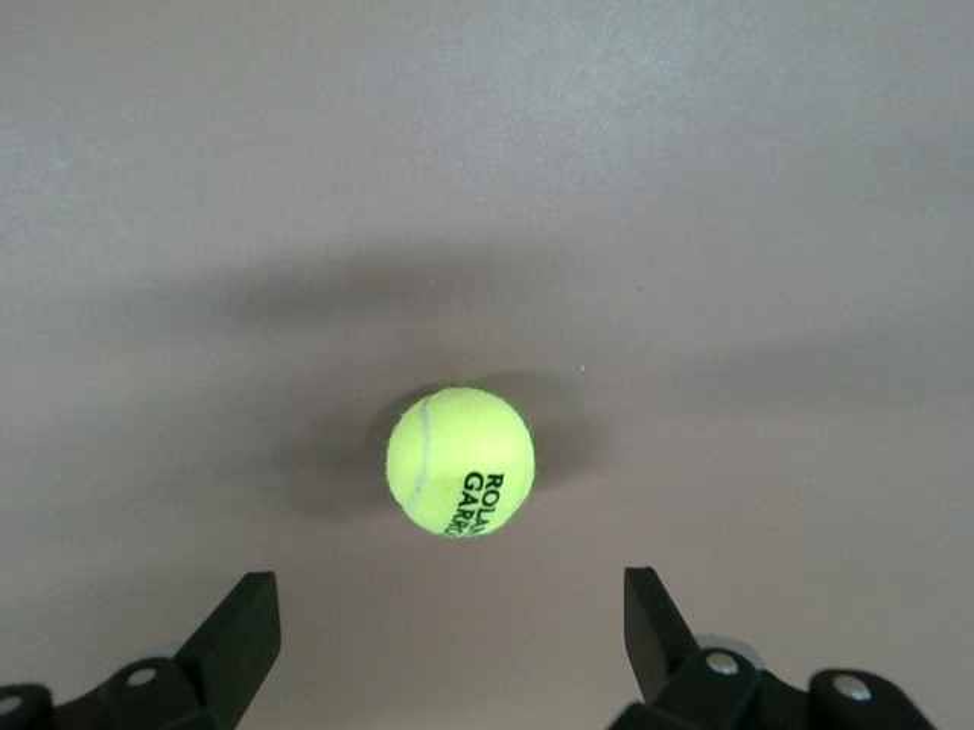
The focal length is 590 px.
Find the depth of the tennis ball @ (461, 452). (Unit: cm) 24.5
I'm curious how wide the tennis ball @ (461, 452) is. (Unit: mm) 65
